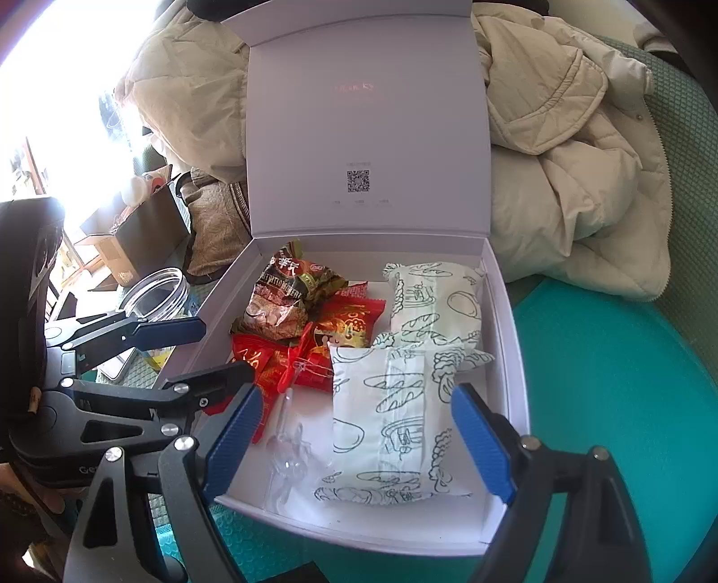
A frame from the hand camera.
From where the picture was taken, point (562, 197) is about 17.5 cm away.
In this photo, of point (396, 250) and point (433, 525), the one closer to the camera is point (433, 525).
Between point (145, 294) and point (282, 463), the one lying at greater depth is point (145, 294).
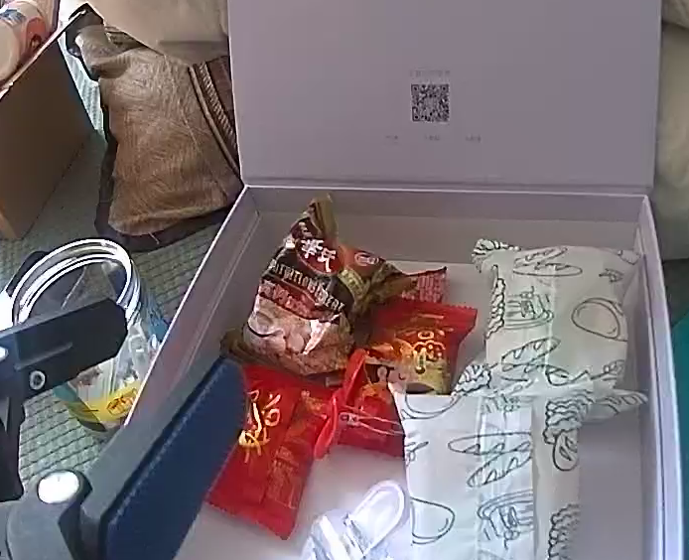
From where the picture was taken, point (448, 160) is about 29.9 cm away.
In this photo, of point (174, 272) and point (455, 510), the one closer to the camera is point (455, 510).
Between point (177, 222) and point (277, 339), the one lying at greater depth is point (177, 222).
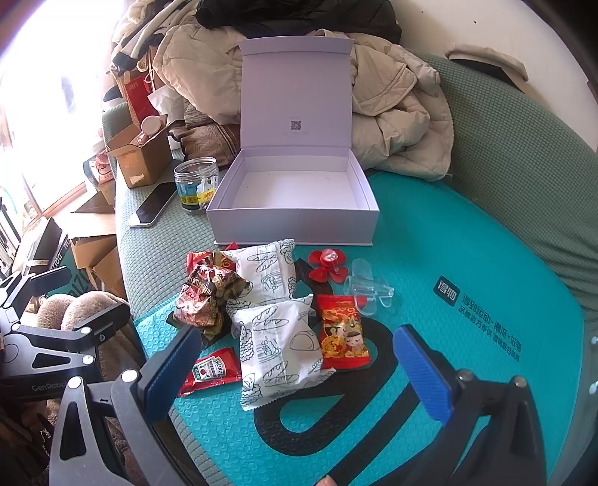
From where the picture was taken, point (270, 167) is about 45.1 cm away.
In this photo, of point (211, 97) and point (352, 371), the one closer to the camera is point (352, 371).
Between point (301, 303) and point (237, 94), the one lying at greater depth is point (237, 94).
